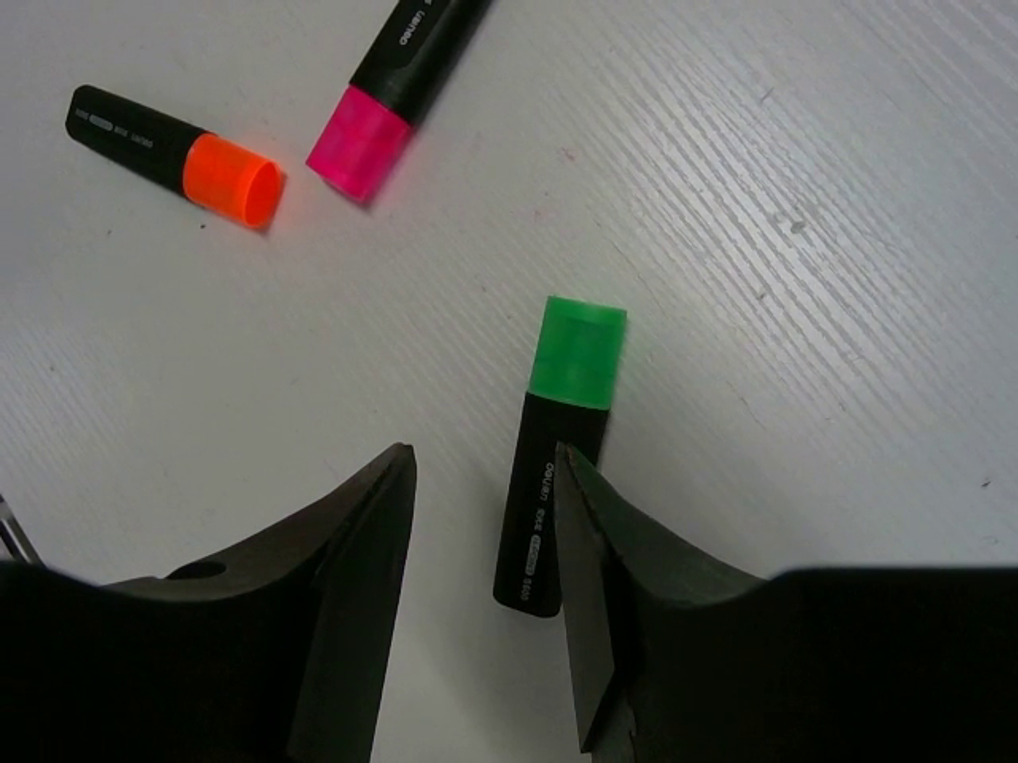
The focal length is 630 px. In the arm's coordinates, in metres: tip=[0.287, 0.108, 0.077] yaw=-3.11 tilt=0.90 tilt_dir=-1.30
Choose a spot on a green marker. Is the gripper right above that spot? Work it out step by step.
Green marker: at (567, 404)
Where the gripper would land: (538, 439)
Offset right in the picture ≈ 0.009 m
Offset up in the picture ≈ 0.012 m
Picture right, in the arm's axes = (cos(yaw), sin(yaw)) = (cos(-3.11), sin(-3.11)) = (-1.000, -0.032)
Picture up, in the arm's axes = (-sin(yaw), cos(yaw)) = (0.032, -1.000)
Move = offset right × picture right + offset up × picture up = 0.009 × (-1.000, -0.032) + 0.012 × (0.032, -1.000) = (-0.009, -0.012) m
Target = tip + move = (0.287, 0.108) + (-0.009, -0.012) = (0.278, 0.096) m
Length of the move = √((-0.009)² + (-0.012)²) = 0.015 m
Lined up (within 0.02 m)? 0.015 < 0.02, so yes
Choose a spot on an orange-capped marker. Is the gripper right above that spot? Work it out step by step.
Orange-capped marker: at (170, 151)
Where the gripper would land: (538, 439)
Offset right in the picture ≈ -0.146 m
Offset up in the picture ≈ 0.106 m
Picture right, in the arm's axes = (cos(yaw), sin(yaw)) = (cos(-3.11), sin(-3.11)) = (-1.000, -0.032)
Picture up, in the arm's axes = (-sin(yaw), cos(yaw)) = (0.032, -1.000)
Move = offset right × picture right + offset up × picture up = -0.146 × (-1.000, -0.032) + 0.106 × (0.032, -1.000) = (0.149, -0.101) m
Target = tip + move = (0.287, 0.108) + (0.149, -0.101) = (0.436, 0.007) m
Length of the move = √(0.149² + (-0.101)²) = 0.180 m
Lined up (within 0.02 m)? 0.180 ≥ 0.02, so no
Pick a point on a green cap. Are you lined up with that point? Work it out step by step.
Green cap: at (578, 356)
Where the gripper would land: (538, 439)
Offset right in the picture ≈ 0.013 m
Offset up in the picture ≈ 0.027 m
Picture right, in the arm's axes = (cos(yaw), sin(yaw)) = (cos(-3.11), sin(-3.11)) = (-1.000, -0.032)
Picture up, in the arm's axes = (-sin(yaw), cos(yaw)) = (0.032, -1.000)
Move = offset right × picture right + offset up × picture up = 0.013 × (-1.000, -0.032) + 0.027 × (0.032, -1.000) = (-0.012, -0.027) m
Target = tip + move = (0.287, 0.108) + (-0.012, -0.027) = (0.275, 0.081) m
Length of the move = √((-0.012)² + (-0.027)²) = 0.030 m
Lined up (within 0.02 m)? 0.030 ≥ 0.02, so no
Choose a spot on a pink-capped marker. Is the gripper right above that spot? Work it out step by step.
Pink-capped marker: at (401, 75)
Where the gripper would land: (538, 439)
Offset right in the picture ≈ -0.048 m
Offset up in the picture ≈ 0.122 m
Picture right, in the arm's axes = (cos(yaw), sin(yaw)) = (cos(-3.11), sin(-3.11)) = (-1.000, -0.032)
Picture up, in the arm's axes = (-sin(yaw), cos(yaw)) = (0.032, -1.000)
Move = offset right × picture right + offset up × picture up = -0.048 × (-1.000, -0.032) + 0.122 × (0.032, -1.000) = (0.052, -0.120) m
Target = tip + move = (0.287, 0.108) + (0.052, -0.120) = (0.339, -0.012) m
Length of the move = √(0.052² + (-0.120)²) = 0.131 m
Lined up (within 0.02 m)? 0.131 ≥ 0.02, so no
